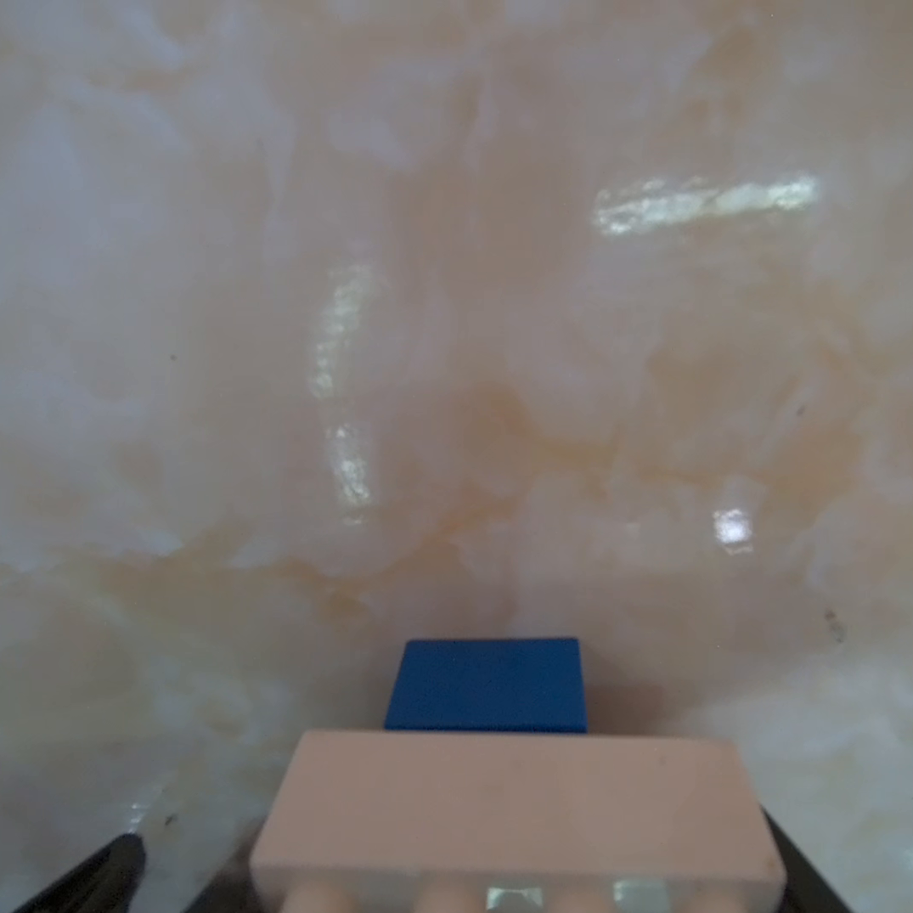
The blue lego brick near (487, 683) lies at roughly 9.5 centimetres from the camera.
The lateral shift required before the jaws line up with the blue lego brick near (487, 683) is 0.3 centimetres to the left.
For the jaws to point directly at the blue lego brick near (487, 683), the camera frame direction is up.
